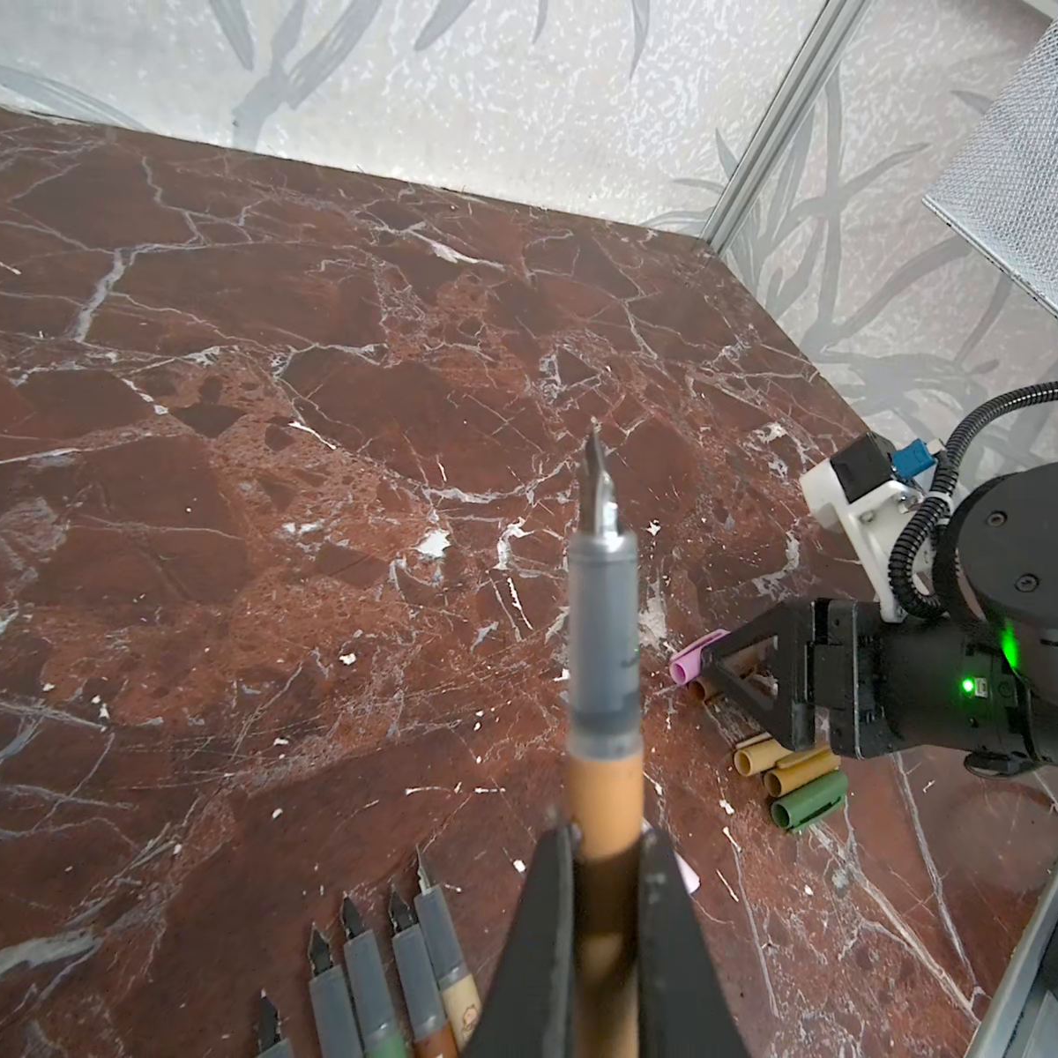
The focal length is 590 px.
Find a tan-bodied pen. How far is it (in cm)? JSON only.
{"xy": [603, 743], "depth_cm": 8.7}
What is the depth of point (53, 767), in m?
0.205
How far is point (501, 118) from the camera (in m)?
0.600
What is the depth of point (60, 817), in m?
0.199
